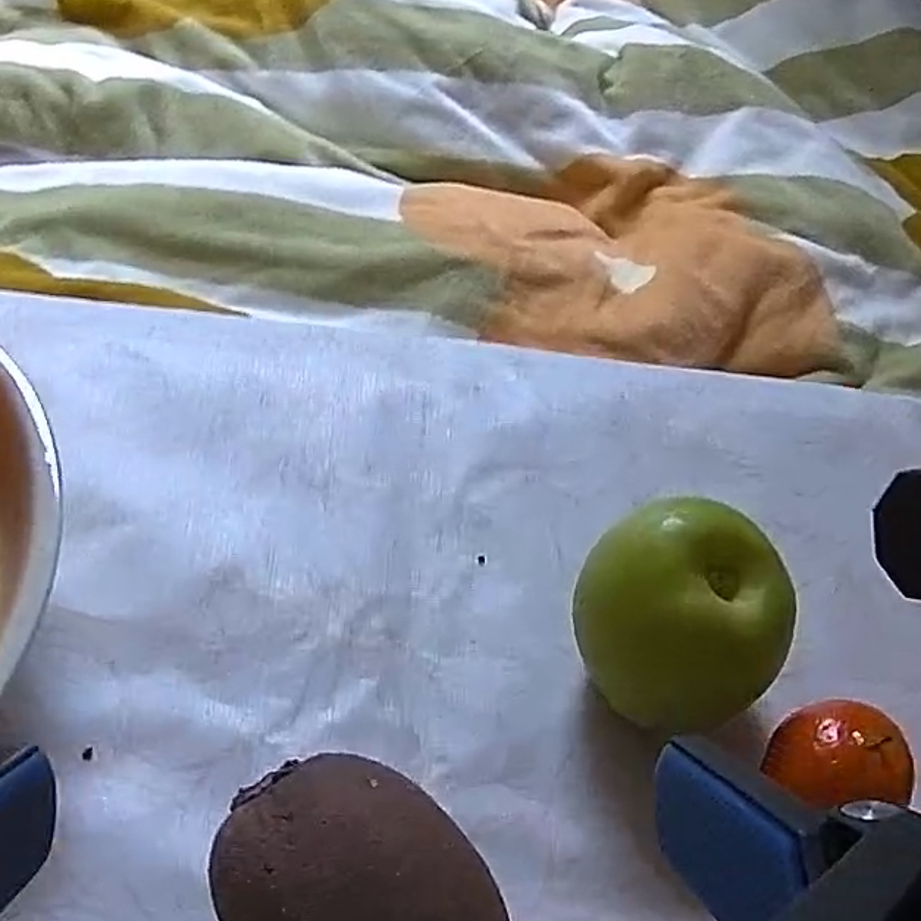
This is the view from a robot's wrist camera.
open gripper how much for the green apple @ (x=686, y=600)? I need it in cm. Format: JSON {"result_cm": 5.1}
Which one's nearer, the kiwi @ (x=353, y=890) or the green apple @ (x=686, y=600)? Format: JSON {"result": "kiwi"}
